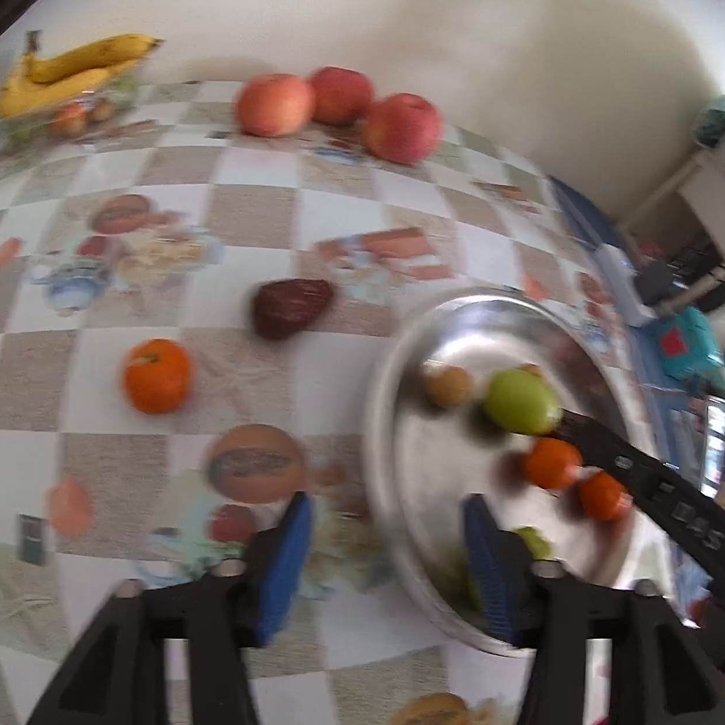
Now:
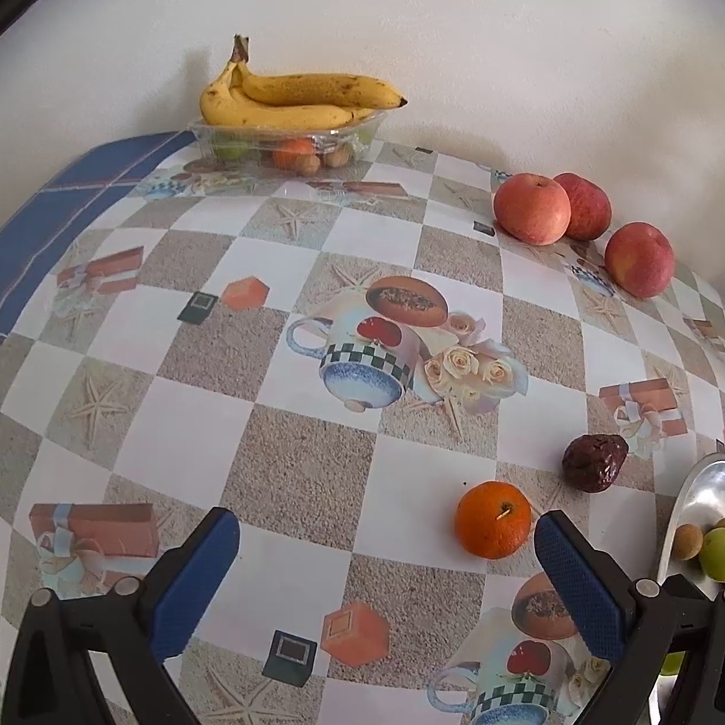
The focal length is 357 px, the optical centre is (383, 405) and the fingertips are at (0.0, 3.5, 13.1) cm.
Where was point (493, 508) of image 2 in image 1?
[135, 360]
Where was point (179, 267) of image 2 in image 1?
out of view
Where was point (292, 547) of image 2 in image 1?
[22, 439]
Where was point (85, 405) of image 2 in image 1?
out of view
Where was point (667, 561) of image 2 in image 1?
[390, 400]
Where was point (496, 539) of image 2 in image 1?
[143, 389]
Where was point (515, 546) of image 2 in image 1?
[172, 396]
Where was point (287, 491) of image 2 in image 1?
[19, 395]
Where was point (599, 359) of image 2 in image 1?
[319, 218]
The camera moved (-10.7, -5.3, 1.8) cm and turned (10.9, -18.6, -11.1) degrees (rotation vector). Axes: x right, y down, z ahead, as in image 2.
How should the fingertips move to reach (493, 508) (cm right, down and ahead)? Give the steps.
In image 1: (135, 360)
Lens distortion: too large to triangulate
Depth: about 14.5 cm
Right of the camera: about 4.7 cm
Down from the camera: about 4.5 cm
Offset = (right, down, depth) - fingertips = (4.7, 4.5, 14.5) - (0.0, 3.5, 13.1) = (4.7, 1.0, 1.4) cm
If I closed now, would that point be between the fingertips? maybe
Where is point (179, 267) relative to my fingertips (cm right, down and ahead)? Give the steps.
In image 1: out of view, so can't triangulate
Depth: about 21.1 cm
Right of the camera: about -14.6 cm
Down from the camera: about -9.9 cm
Offset = (right, down, depth) - fingertips = (-14.6, -9.9, 21.1) - (0.0, 3.5, 13.1) = (-14.6, -13.4, 8.0) cm
If I closed now, would that point be between the fingertips? no
